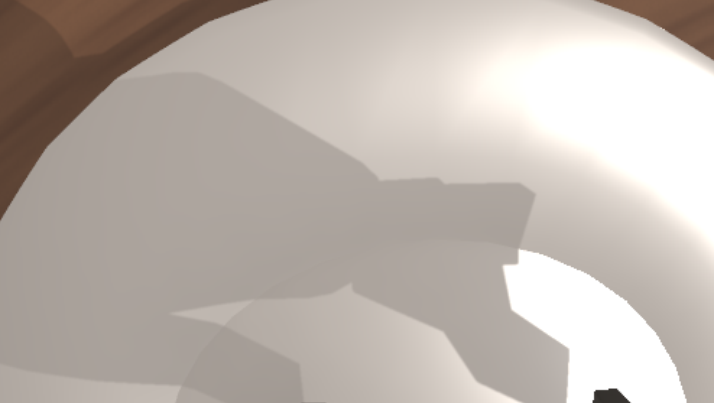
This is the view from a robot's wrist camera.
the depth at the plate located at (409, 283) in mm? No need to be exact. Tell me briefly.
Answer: About 105 mm.
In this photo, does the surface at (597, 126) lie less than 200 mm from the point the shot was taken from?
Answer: Yes
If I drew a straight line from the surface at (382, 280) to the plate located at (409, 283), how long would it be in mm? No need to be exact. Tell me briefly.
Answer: ~5 mm
